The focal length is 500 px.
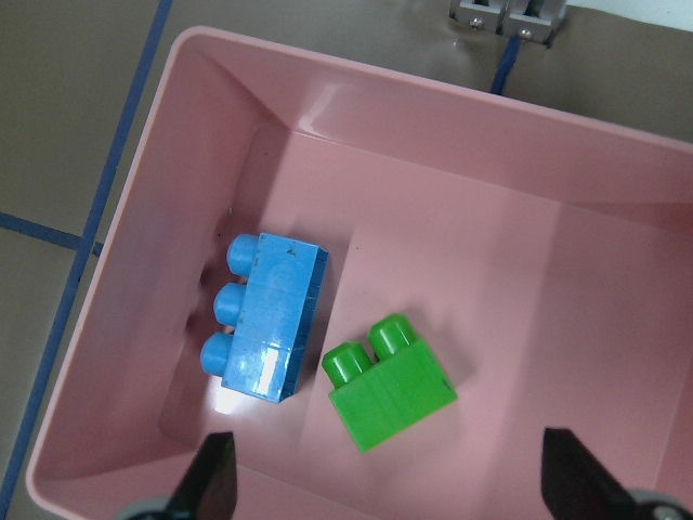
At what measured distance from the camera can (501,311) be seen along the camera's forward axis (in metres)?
0.313

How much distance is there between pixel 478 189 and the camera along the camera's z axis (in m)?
0.323

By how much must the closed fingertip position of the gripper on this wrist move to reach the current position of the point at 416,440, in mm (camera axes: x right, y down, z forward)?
(31, 55, 156)

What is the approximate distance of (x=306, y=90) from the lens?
275 mm

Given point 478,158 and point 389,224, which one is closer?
point 478,158

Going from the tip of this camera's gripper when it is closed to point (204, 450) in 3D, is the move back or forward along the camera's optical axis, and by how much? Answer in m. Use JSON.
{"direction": "back", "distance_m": 0.027}

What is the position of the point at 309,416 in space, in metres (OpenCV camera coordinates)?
(-0.026, 0.101, 0.327)

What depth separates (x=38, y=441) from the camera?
0.778ft

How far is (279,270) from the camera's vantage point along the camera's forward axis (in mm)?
301

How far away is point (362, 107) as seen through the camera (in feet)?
0.903

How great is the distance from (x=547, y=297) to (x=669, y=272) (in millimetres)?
73

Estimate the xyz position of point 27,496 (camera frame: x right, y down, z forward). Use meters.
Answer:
(-0.226, 0.166, 0.351)

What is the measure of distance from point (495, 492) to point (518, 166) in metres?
0.196

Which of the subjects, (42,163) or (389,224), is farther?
(42,163)

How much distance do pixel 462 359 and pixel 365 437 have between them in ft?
0.256

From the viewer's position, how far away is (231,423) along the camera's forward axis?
33.2 cm

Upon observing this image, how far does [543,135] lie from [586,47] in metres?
0.129

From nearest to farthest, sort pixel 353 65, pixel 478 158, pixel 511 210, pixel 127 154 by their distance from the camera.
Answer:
pixel 353 65 < pixel 478 158 < pixel 511 210 < pixel 127 154

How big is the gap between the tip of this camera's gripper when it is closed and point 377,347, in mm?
141

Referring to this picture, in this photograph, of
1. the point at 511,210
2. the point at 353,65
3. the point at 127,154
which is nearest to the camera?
the point at 353,65

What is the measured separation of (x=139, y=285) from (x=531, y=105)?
0.715ft

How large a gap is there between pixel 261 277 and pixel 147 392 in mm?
104

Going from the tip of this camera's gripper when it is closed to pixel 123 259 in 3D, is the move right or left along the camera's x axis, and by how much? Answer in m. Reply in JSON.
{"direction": "left", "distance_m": 0.126}

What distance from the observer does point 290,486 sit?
32.2cm

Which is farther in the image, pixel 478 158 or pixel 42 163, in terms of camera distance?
pixel 42 163

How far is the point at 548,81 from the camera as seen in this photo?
0.326m

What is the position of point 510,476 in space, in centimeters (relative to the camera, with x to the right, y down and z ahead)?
(9.8, 13.1, 30.6)
